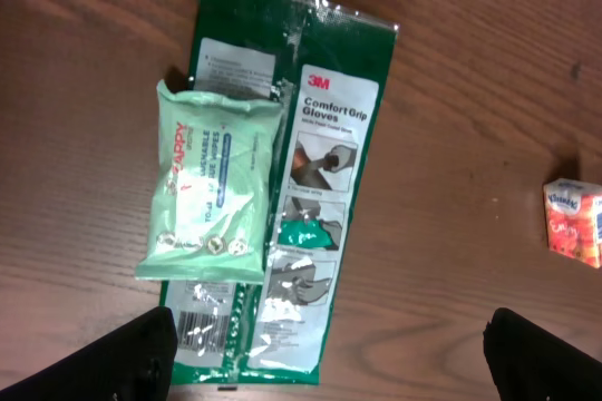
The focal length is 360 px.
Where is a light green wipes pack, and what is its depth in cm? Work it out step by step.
Position in the image: (217, 128)
Edge pixels: (199, 278), (220, 95)
Apparent size = √((220 - 199)² + (278 - 95)²) = 184 px
Physical size ≈ 12.4 cm
Distance = focal length × physical size / apparent size = 360 × 12.4 / 184 = 24.3 cm
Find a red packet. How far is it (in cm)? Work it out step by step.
Position in the image: (579, 202)
Edge pixels: (579, 182), (579, 260)
Apparent size = 260 - 182 = 78 px
Physical size ≈ 7.4 cm
Distance = focal length × physical size / apparent size = 360 × 7.4 / 78 = 34.2 cm
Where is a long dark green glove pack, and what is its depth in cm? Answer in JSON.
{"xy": [294, 51], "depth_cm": 25.0}
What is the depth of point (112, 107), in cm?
23.6
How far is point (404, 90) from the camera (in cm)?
29.1
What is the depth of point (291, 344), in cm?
29.5
